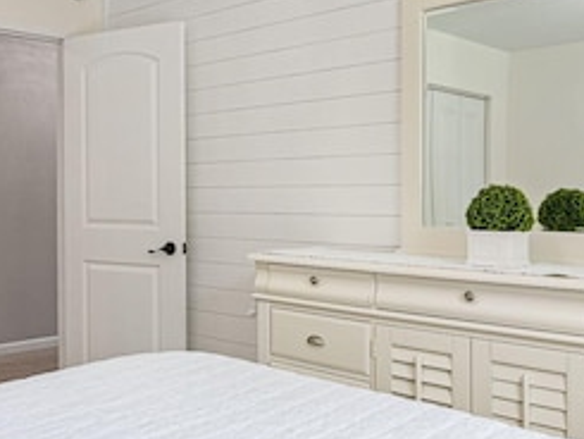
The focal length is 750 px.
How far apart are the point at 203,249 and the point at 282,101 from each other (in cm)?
92

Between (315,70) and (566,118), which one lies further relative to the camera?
(315,70)

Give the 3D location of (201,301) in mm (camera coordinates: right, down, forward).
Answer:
(-490, 426, 3934)

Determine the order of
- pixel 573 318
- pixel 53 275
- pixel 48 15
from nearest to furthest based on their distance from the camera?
1. pixel 573 318
2. pixel 48 15
3. pixel 53 275

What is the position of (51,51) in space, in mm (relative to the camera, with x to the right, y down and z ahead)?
(-1942, -1355, 5739)

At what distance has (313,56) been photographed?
3.44 m

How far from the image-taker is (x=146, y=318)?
3922mm

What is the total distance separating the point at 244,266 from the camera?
12.4ft

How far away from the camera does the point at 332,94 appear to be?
3385 millimetres

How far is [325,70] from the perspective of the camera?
340cm

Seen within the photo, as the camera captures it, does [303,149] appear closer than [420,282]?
No

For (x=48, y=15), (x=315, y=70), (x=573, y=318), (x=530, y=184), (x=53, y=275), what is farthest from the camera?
(x=53, y=275)

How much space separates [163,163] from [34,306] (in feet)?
8.10

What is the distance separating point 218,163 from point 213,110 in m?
0.28

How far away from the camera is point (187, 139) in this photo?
3.97 metres

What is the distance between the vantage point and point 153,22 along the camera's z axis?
4.09 m

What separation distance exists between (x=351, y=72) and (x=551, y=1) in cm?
85

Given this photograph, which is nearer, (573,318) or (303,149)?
(573,318)

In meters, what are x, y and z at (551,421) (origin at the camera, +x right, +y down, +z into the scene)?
(0.75, 0.59, 2.42)

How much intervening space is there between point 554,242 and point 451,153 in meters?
0.50

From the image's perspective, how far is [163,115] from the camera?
152 inches

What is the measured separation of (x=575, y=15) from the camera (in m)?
2.76

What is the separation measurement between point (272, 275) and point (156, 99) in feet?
4.28
